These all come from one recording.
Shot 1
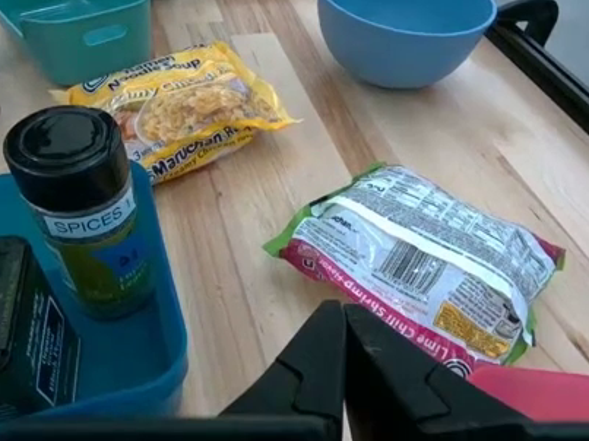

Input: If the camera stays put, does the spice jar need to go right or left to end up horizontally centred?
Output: Right.
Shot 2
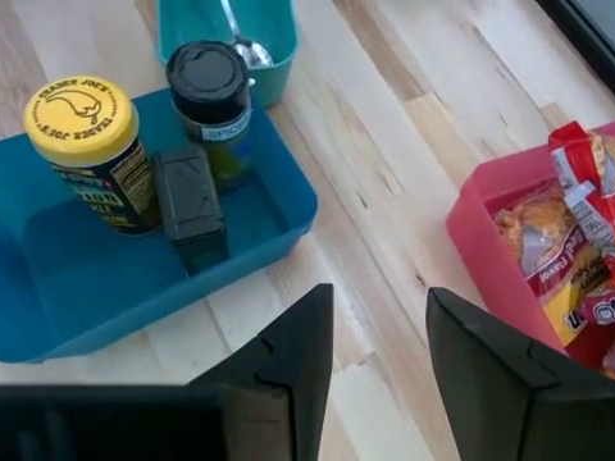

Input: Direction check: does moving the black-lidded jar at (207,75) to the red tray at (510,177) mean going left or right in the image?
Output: Right.
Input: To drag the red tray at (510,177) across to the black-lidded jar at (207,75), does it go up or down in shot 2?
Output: Up.
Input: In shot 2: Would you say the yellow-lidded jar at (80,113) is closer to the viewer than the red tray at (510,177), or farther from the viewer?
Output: Closer.
